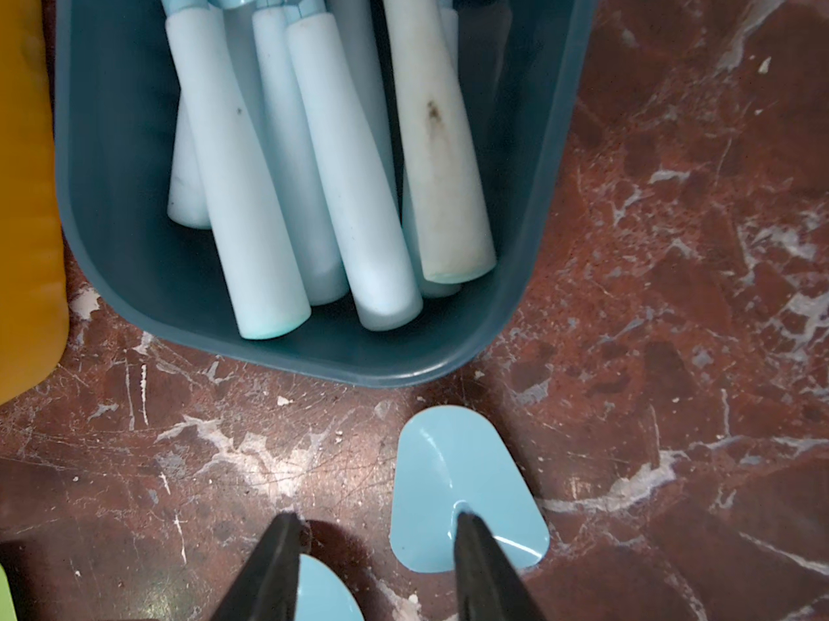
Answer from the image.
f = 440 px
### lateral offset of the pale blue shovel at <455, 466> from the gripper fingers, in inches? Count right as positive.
+1.4

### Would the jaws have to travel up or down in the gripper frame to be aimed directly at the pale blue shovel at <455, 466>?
down

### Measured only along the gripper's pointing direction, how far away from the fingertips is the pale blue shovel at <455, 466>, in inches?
3.3

